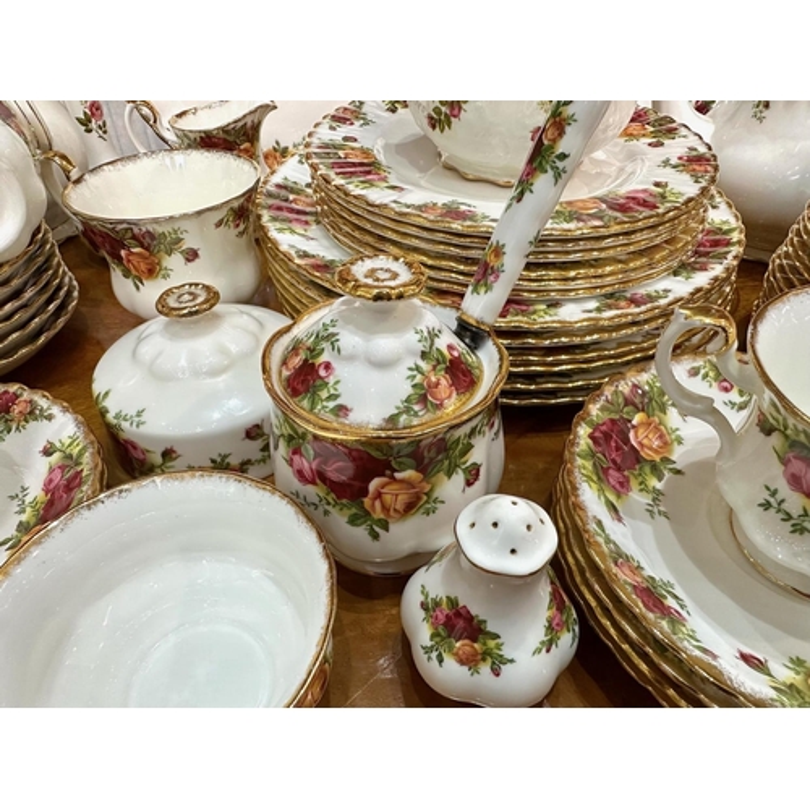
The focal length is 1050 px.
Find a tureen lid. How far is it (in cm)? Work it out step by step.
Pixel: (378, 353)
Edge pixels: (282, 350), (480, 358)
Apparent span = sqrt((480 - 282)**2 + (358 - 350)**2) = 198 px
Actual span ~ 7.8 cm
Distance = focal length * actual span / apparent span = 1050 * 7.8 / 198 = 41.4 cm
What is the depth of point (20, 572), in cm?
40.7
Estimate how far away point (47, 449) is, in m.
0.478
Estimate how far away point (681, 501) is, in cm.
45.0
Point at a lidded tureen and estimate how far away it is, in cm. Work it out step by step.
Pixel: (384, 415)
Edge pixels: (371, 256), (397, 571)
Apparent span = sqrt((397 - 371)**2 + (571 - 256)**2) = 316 px
Actual span ~ 12.5 cm
Distance = focal length * actual span / apparent span = 1050 * 12.5 / 316 = 41.5 cm
